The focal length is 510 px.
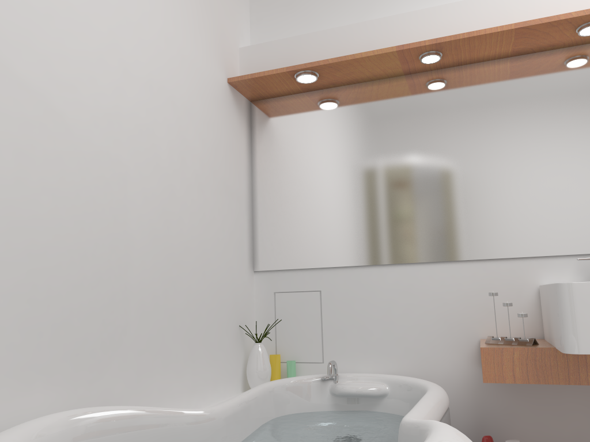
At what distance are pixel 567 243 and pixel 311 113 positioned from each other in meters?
1.29

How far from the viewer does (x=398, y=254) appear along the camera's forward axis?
90.7 inches

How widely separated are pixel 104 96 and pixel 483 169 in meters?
1.56

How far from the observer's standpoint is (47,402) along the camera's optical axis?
1.29m

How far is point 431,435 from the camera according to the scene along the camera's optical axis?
91 cm

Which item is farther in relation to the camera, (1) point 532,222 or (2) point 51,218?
(1) point 532,222

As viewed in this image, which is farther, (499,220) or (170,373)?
(499,220)

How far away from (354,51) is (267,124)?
56cm

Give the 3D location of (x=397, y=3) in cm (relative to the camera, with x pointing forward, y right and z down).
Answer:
(248, 50, -106)

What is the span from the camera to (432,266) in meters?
2.26

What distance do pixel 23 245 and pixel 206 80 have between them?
1.22 m

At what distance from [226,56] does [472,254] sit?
1.45 m

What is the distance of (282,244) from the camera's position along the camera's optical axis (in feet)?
8.22

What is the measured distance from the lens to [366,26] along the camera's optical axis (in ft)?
7.77

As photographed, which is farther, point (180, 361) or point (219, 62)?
point (219, 62)

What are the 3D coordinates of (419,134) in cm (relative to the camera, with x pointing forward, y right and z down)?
(235, 57, -40)

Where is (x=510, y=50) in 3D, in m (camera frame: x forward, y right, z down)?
(2.20, 0.93, -0.73)

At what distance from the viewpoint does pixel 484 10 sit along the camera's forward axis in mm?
2192

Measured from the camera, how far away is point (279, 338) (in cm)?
246

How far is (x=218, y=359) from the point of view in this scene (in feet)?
6.99

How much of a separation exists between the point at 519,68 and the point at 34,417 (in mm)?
2217

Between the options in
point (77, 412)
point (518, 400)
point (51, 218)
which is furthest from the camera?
point (518, 400)

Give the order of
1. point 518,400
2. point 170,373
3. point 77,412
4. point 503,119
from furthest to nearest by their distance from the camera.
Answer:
1. point 503,119
2. point 518,400
3. point 170,373
4. point 77,412
